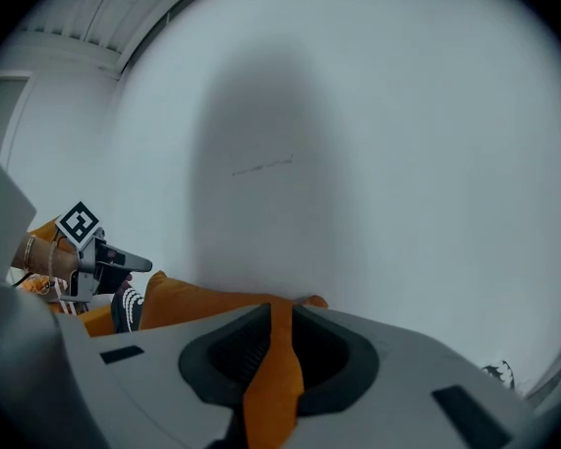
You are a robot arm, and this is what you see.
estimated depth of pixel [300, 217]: 7.4 in
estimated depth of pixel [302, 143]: 7.0 in
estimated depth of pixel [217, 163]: 9.1 in
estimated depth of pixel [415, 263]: 5.4 in
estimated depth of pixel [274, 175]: 7.7 in
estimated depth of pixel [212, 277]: 10.1 in
